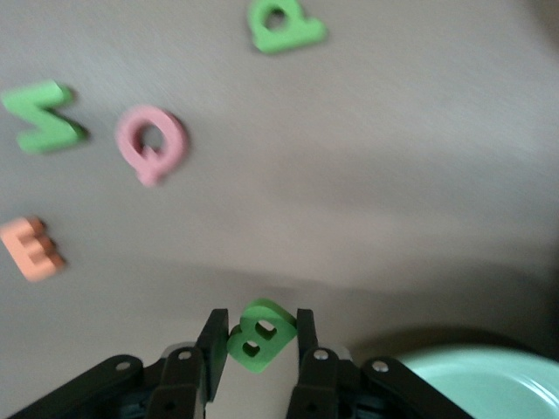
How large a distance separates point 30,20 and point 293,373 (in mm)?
238

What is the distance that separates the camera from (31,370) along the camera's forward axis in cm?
21.6

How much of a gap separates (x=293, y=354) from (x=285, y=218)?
85 millimetres

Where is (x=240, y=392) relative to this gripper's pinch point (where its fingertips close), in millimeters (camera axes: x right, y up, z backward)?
(-16, -51, -48)

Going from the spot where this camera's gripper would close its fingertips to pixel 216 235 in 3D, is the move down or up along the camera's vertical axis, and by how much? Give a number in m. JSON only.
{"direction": "up", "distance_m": 0.050}

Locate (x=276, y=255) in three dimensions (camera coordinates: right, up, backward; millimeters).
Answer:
(-3, -24, -190)

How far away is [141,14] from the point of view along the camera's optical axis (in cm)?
16.4

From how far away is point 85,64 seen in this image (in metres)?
0.171

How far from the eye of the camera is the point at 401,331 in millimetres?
197

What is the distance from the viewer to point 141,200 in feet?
0.611

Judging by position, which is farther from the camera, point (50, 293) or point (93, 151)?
point (50, 293)

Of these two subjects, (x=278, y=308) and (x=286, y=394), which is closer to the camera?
(x=278, y=308)

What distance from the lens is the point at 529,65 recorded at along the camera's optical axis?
16.2cm

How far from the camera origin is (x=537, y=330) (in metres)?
0.193

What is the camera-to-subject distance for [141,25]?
0.166 m

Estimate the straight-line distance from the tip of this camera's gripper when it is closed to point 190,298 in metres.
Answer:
0.057

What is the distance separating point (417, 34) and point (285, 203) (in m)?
0.105

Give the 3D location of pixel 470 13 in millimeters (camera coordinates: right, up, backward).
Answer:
(88, 94, -158)

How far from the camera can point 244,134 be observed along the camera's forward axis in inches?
6.91

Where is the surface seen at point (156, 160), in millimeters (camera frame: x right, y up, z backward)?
(-64, 27, -173)

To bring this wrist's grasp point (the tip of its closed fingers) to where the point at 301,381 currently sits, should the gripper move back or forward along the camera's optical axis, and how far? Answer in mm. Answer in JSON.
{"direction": "back", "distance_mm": 67}

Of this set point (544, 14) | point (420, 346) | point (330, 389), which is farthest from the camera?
point (420, 346)

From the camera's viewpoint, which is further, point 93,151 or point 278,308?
point 93,151

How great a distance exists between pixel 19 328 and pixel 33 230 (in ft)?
0.232

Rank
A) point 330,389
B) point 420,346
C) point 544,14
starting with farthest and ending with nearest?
point 420,346 > point 544,14 > point 330,389

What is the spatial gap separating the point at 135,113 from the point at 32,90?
53mm

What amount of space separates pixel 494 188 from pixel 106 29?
8.42 inches
